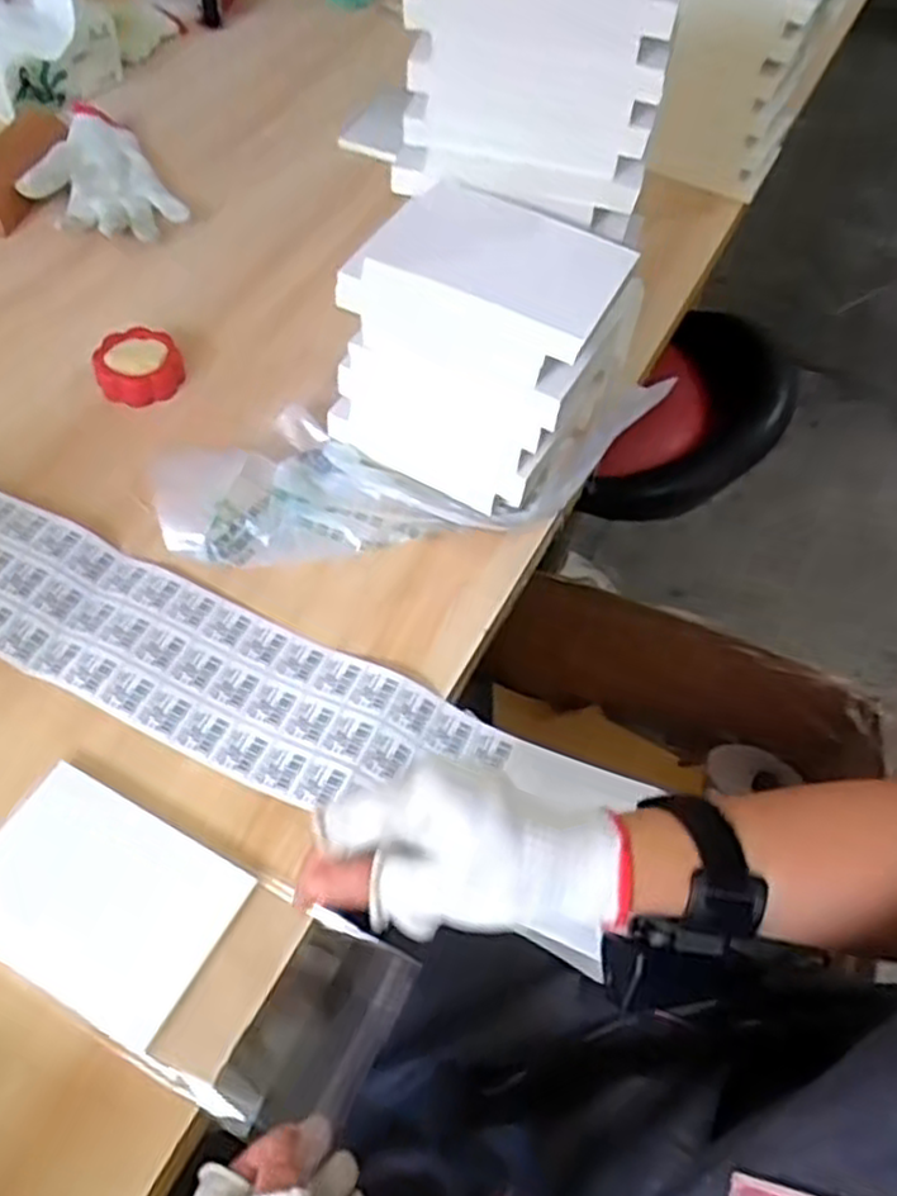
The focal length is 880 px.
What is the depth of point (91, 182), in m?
0.815
